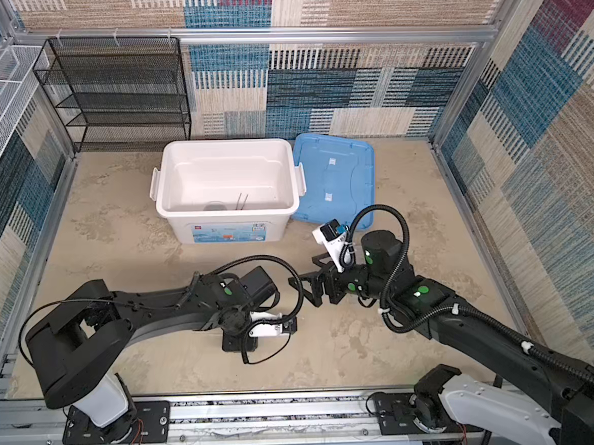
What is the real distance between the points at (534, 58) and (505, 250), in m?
0.472
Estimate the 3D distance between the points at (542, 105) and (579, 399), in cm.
66.0
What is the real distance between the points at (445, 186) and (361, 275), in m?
0.600
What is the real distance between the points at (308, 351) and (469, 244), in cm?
52.7
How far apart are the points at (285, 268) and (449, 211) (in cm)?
61.5
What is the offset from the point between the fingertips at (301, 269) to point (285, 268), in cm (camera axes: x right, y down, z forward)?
-4.5, -2.4, -9.2
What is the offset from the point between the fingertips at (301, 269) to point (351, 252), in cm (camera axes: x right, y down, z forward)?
8.0, -5.3, -8.8
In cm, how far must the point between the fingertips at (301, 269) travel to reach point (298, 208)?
14.0
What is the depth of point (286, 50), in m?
1.041
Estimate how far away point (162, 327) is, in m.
0.526
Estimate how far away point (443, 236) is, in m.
1.018
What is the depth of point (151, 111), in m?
1.177
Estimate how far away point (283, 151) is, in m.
0.985
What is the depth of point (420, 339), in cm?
84.9
